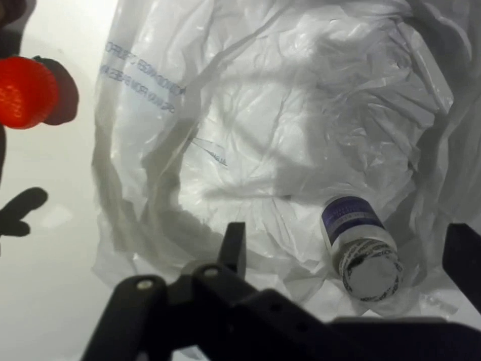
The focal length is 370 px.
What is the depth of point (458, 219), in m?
0.296
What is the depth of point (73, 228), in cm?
31.5
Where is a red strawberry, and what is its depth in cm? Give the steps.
Pixel: (18, 92)
Endpoints: (16, 56), (21, 129)
Apparent size = sqrt((21 - 16)^2 + (129 - 56)^2) = 73 px
Actual size: about 4.5 cm
Depth = focal length * actual size / apparent size = 370 * 4.5 / 73 = 22.8 cm
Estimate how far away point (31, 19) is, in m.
0.250
